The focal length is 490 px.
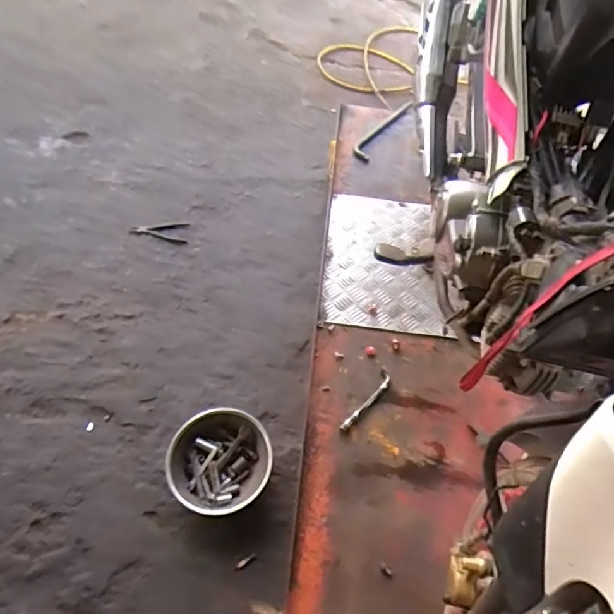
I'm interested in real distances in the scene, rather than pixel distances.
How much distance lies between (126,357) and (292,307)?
21.21 inches

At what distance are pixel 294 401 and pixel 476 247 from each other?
0.841m

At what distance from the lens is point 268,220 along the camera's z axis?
5.988ft

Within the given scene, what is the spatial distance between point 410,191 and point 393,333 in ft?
1.495

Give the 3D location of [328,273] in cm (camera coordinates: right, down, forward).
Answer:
(5.3, -8.0, 117.6)

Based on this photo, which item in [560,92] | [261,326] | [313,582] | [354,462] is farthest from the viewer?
[261,326]

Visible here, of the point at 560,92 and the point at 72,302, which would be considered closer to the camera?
the point at 560,92

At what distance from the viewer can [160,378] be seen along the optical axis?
1.445 m

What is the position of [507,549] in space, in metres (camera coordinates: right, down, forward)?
(0.182, 0.220, 0.442)

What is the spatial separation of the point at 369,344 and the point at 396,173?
0.551 meters

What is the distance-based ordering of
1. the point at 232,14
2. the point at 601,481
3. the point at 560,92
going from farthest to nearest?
1. the point at 232,14
2. the point at 560,92
3. the point at 601,481

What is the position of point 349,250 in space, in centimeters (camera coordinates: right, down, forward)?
(10.5, -14.2, 121.9)

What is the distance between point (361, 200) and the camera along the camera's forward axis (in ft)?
4.232

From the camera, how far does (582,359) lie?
0.486m

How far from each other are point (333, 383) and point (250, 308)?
2.111 feet

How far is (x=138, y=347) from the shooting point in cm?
147.3

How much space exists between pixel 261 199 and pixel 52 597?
4.542 feet

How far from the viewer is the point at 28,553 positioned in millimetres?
1178

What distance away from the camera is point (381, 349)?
1.087 metres

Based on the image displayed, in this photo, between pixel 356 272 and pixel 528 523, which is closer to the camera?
pixel 528 523

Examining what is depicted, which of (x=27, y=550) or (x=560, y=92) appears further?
(x=27, y=550)

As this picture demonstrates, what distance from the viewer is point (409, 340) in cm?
111.3

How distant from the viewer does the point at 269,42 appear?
2.345 meters
